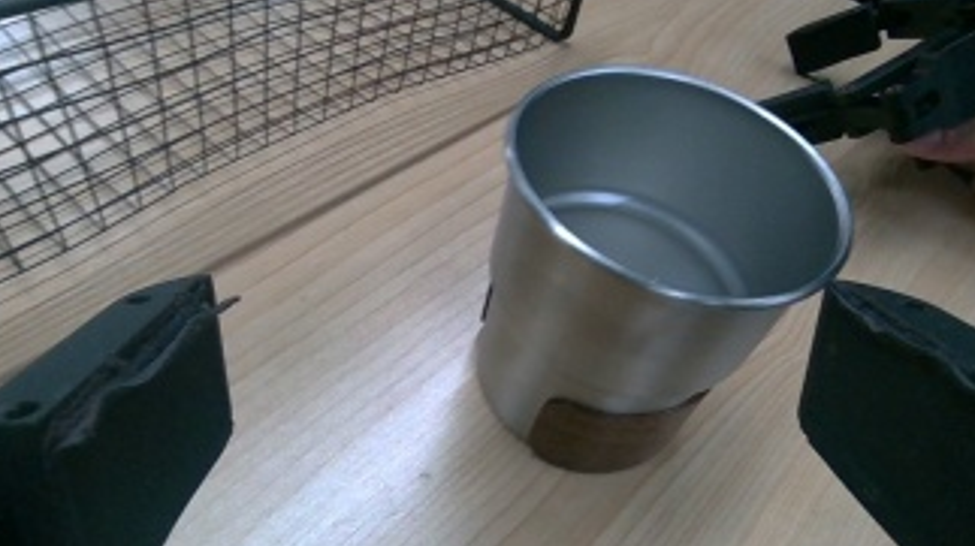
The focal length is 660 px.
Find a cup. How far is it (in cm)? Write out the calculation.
Location: (674, 224)
Endpoints: (480, 385), (755, 110)
Span in pixels = √((755 - 480)² + (385 - 110)²) = 389 px
True span ≈ 10.5 cm
Depth = focal length × true span / span in pixels = 660 × 10.5 / 389 = 17.8 cm
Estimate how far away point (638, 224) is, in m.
0.189
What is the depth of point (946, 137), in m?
0.258
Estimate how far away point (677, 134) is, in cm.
18.0
